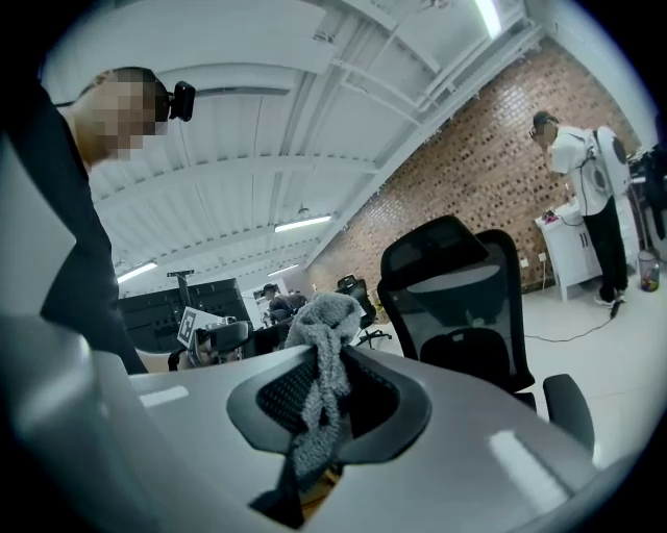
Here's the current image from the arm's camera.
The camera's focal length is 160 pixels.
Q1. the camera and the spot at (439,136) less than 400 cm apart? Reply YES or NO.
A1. YES

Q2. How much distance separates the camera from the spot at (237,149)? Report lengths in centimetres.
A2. approx. 131.3 cm

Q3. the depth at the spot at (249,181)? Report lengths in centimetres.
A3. approx. 184.4 cm

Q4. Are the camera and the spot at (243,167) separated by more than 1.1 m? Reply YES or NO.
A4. YES

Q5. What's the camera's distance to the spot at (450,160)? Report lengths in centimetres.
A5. approx. 158.1 cm

